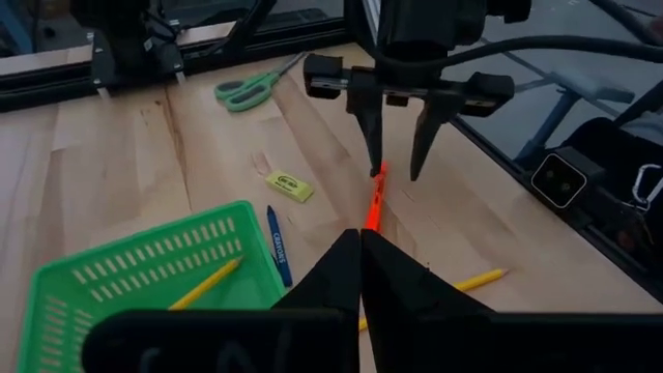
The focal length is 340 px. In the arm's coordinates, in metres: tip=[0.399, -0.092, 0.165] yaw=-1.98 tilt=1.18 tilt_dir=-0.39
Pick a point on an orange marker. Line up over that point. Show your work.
Orange marker: pixel (374, 217)
Going straight down, the gripper lands: below the image
Error right in the image: about 0.024 m
Error up in the image: about 0.156 m
Image right, in the arm's axes = (cos(yaw), sin(yaw)) = (cos(-1.98), sin(-1.98)) = (-0.398, -0.917)
Image up, in the arm's axes = (-sin(yaw), cos(yaw)) = (0.917, -0.398)
Move = error right * image right + error up * image up = 0.024 * (-0.398, -0.917) + 0.156 * (0.917, -0.398) = (0.134, -0.084) m
Target = tip + move = (0.399, -0.092) + (0.134, -0.084) = (0.533, -0.176) m
Distance to move = sqrt(0.134^2 + (-0.084)^2) = 0.158 m
Lined up already (within 0.02 m)? 0.158 >= 0.02, so no
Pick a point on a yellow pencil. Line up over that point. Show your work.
Yellow pencil: pixel (194, 294)
Going straight down, the gripper lands: below the image
Error right in the image: about -0.121 m
Error up in the image: about 0.064 m
Image right, in the arm's axes = (cos(yaw), sin(yaw)) = (cos(-1.98), sin(-1.98)) = (-0.398, -0.917)
Image up, in the arm's axes = (-sin(yaw), cos(yaw)) = (0.917, -0.398)
Move = error right * image right + error up * image up = -0.121 * (-0.398, -0.917) + 0.064 * (0.917, -0.398) = (0.107, 0.085) m
Target = tip + move = (0.399, -0.092) + (0.107, 0.085) = (0.506, -0.007) m
Distance to move = sqrt(0.107^2 + 0.085^2) = 0.137 m
Lined up already (within 0.02 m)? 0.137 >= 0.02, so no
